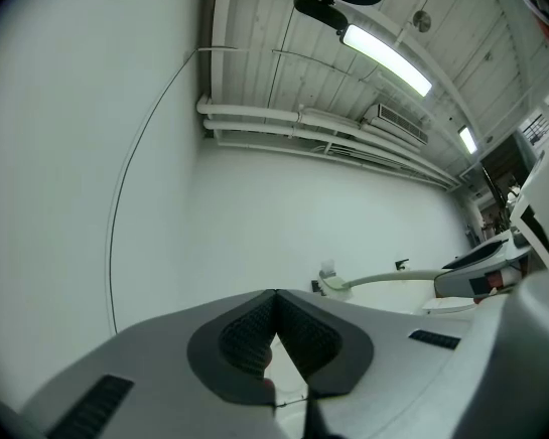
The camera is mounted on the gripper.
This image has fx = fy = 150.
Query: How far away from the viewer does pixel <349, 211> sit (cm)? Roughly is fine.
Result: 161 cm
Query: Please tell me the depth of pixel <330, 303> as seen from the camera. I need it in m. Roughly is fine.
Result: 0.08 m
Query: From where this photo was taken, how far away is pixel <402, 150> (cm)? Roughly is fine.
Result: 173 cm
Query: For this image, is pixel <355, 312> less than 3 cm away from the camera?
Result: No
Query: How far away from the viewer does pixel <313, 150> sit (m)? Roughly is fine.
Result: 1.82 m
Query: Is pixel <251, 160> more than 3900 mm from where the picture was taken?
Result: No
